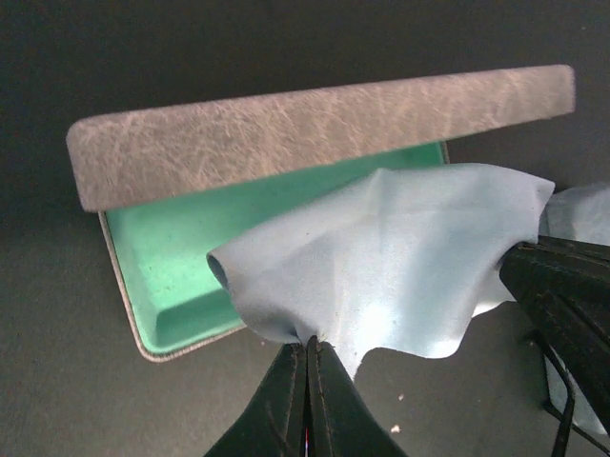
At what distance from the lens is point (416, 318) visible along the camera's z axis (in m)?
0.133

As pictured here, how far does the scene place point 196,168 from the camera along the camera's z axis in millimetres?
73

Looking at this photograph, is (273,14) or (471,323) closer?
(273,14)

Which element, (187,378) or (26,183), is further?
(187,378)

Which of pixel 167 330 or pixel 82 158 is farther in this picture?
pixel 167 330

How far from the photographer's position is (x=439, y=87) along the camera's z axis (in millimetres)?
100

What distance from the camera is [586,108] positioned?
274 millimetres

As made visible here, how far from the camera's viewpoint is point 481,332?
0.770 feet

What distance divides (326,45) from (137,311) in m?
0.144

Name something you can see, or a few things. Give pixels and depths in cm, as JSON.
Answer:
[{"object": "open green-lined case", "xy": [163, 276], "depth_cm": 14.9}]

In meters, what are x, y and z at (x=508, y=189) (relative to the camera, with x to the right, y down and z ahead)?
(0.068, -0.014, 0.125)

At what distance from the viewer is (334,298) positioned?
0.363 ft

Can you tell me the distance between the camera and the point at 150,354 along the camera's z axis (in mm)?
134

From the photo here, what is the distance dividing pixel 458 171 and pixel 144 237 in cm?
11.9

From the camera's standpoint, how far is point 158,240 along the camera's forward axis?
148 millimetres

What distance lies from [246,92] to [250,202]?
0.048m

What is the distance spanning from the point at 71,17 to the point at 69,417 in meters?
0.147

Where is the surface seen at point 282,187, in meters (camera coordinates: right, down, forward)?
(-0.010, -0.020, 0.169)
